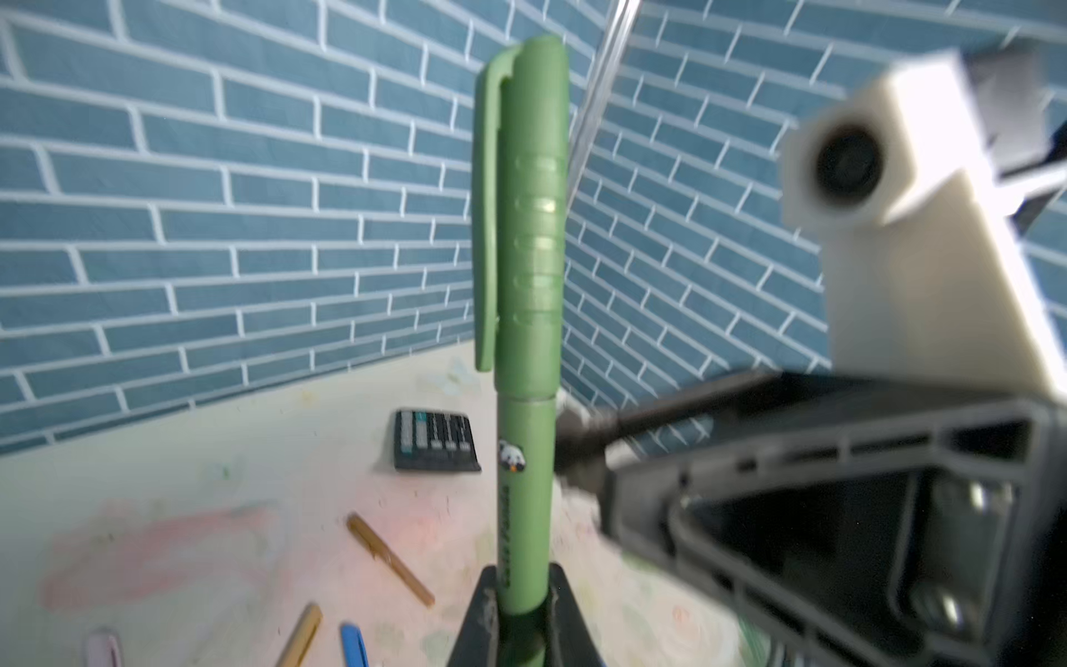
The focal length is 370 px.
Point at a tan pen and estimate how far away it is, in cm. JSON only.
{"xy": [375, 545], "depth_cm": 43.8}
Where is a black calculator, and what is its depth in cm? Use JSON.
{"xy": [435, 441], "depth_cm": 56.8}
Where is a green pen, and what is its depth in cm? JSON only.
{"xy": [524, 404], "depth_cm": 6.4}
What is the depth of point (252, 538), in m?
0.41
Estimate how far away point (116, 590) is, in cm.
34.3
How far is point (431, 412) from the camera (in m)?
0.62
